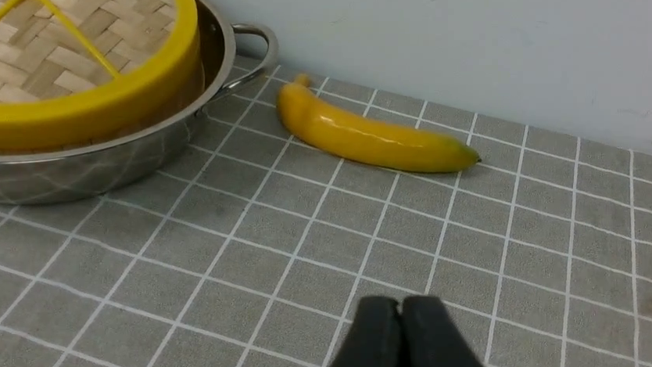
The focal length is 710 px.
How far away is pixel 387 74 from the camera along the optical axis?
0.67 m

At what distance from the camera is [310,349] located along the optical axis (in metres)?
0.45

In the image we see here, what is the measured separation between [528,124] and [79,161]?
1.312 ft

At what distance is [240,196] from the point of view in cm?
53.9

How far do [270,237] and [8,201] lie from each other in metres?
0.18

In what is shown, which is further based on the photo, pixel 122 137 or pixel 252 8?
pixel 252 8

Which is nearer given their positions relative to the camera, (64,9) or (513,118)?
(64,9)

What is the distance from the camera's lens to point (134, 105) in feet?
1.60

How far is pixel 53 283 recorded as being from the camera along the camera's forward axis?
46.7cm

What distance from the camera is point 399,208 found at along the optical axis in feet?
1.79

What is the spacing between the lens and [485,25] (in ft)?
1.98

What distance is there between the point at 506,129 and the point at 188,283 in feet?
1.05

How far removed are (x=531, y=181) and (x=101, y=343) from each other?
353mm

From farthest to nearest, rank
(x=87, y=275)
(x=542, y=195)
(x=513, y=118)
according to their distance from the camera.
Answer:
1. (x=513, y=118)
2. (x=542, y=195)
3. (x=87, y=275)

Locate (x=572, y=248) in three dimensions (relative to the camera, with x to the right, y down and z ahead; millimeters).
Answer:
(187, 50, 530)

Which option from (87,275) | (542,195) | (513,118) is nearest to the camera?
(87,275)

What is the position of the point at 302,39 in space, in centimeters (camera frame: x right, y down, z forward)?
(-2.2, -13.6, 66.9)

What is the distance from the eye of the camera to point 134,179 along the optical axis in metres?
0.53

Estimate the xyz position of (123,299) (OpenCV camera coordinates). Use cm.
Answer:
(-12.8, 7.3, 46.3)

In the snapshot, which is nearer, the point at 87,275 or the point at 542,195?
the point at 87,275

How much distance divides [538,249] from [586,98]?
0.576 ft

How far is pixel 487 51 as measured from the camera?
0.62 metres

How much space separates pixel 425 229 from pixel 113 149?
22.7 cm
